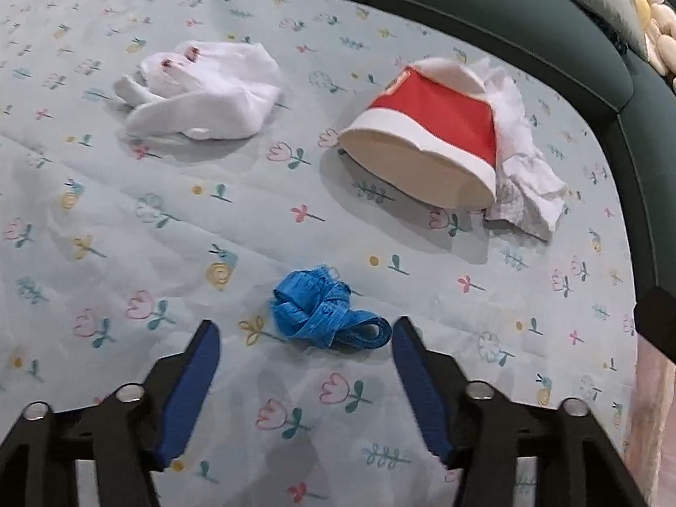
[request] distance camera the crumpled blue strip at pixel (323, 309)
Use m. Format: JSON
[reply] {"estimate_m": 0.135}
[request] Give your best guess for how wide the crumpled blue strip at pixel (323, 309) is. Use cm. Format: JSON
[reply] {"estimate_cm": 2.8}
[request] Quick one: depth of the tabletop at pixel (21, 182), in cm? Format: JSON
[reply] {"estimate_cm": 16.1}
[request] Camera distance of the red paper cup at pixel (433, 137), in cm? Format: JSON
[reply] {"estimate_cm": 16.7}
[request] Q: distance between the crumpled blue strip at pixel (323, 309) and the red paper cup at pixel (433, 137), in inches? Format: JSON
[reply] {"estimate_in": 4.1}
